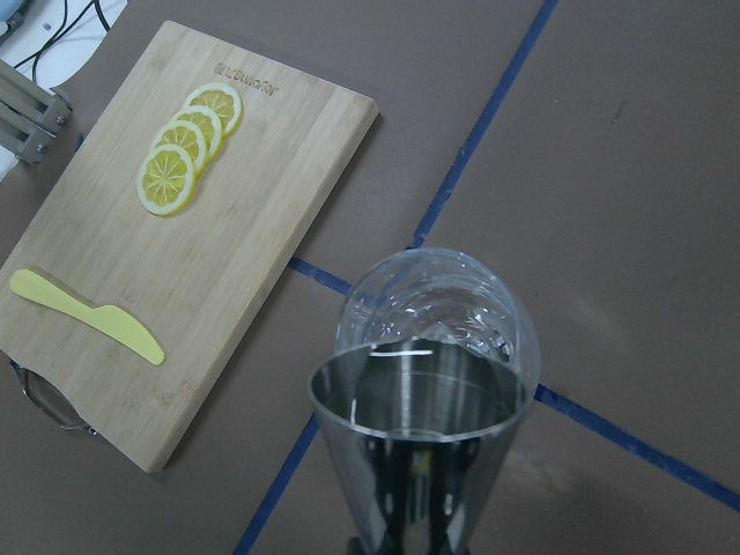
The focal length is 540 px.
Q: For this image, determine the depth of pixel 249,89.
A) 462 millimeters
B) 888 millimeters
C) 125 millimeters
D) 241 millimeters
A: A
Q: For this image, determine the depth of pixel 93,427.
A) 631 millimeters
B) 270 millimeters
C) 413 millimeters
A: C
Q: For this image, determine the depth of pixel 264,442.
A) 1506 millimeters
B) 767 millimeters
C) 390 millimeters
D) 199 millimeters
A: C
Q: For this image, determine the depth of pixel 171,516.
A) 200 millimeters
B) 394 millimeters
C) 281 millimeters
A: B
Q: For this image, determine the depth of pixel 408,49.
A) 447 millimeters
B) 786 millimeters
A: A
